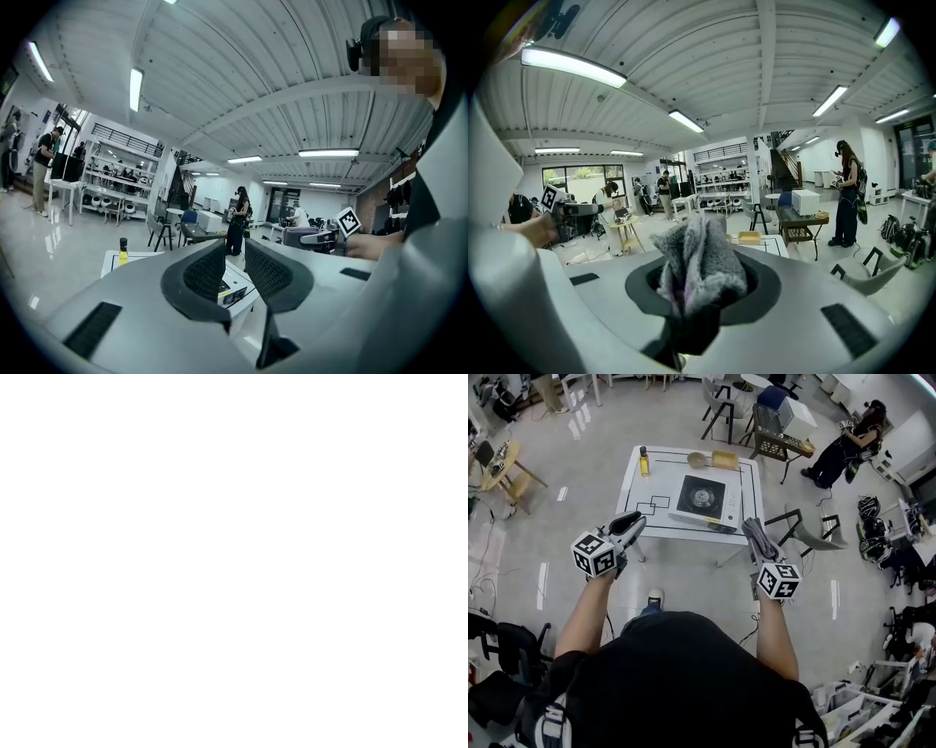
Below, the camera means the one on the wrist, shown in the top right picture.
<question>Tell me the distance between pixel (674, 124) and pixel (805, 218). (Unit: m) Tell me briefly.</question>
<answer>The actual distance between pixel (674, 124) and pixel (805, 218) is close to 3.634 m.</answer>
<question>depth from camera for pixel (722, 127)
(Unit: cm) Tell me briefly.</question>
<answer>The range from the camera to pixel (722, 127) is 361.7 cm.</answer>
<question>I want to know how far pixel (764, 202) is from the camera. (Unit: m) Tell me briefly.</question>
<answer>Measured from the camera, pixel (764, 202) is 4.271 m away.</answer>
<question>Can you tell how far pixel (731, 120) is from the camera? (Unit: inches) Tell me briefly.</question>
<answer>Looking through the camera, pixel (731, 120) is about 124.1 in away.</answer>
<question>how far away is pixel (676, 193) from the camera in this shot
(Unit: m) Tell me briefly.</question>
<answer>The distance between the lens and pixel (676, 193) is 3.464 m.</answer>
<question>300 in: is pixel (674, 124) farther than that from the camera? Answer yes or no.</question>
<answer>no</answer>
